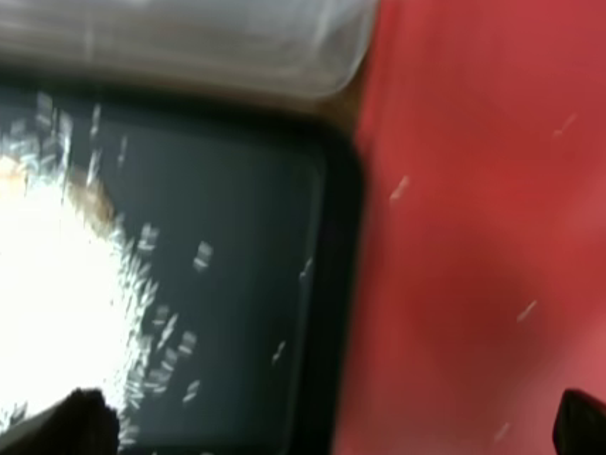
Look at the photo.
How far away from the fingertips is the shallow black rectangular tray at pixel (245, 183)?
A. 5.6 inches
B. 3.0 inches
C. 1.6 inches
A
